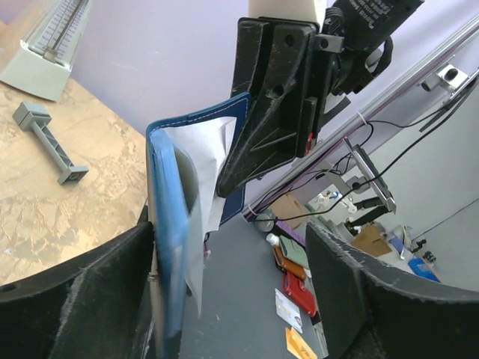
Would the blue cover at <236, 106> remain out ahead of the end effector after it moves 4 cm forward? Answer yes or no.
yes

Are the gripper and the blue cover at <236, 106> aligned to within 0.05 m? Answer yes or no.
yes

